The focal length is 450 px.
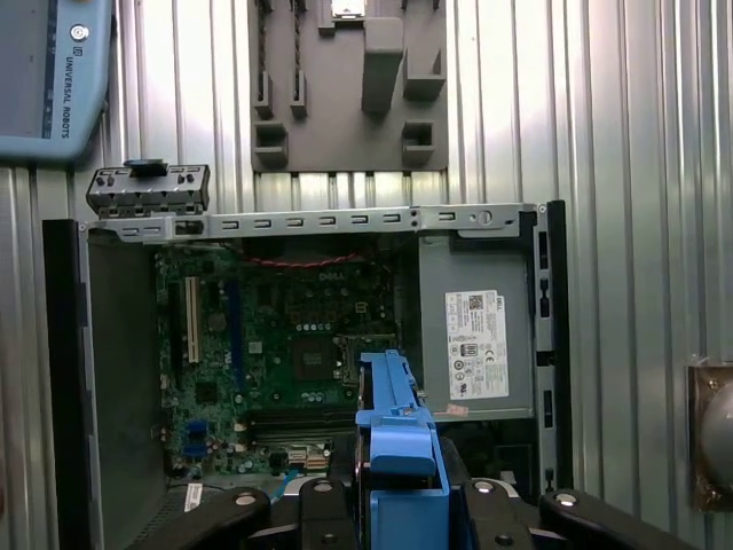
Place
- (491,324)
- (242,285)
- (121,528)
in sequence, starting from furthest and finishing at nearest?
1. (242,285)
2. (121,528)
3. (491,324)

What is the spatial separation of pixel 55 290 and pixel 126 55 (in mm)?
303

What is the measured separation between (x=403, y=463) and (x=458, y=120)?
43.9 centimetres

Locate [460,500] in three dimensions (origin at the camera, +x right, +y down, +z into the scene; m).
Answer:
(0.024, 0.055, 0.112)

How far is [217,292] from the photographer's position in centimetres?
46.2

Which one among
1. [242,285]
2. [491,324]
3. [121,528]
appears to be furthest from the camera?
[242,285]

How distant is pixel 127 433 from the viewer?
37.6 cm

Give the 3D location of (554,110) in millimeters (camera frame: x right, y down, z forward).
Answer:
(204, -185, 488)

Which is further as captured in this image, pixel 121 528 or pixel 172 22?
pixel 172 22

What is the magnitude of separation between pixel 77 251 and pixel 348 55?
32.7 centimetres

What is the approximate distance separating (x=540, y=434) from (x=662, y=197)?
0.331 meters

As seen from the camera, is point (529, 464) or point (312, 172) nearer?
point (529, 464)

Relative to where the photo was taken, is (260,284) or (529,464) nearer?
(529,464)

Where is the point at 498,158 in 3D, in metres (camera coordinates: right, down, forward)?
(0.143, -0.132, 0.487)

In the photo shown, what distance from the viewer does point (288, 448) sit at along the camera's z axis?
46.6 cm

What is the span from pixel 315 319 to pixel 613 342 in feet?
1.064

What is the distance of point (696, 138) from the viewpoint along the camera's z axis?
19.35 inches

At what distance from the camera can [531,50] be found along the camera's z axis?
0.487 metres

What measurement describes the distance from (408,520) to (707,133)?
570 millimetres

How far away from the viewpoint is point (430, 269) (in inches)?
12.88

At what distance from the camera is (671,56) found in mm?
490

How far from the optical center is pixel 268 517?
10.2 centimetres

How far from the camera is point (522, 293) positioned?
32.7 centimetres
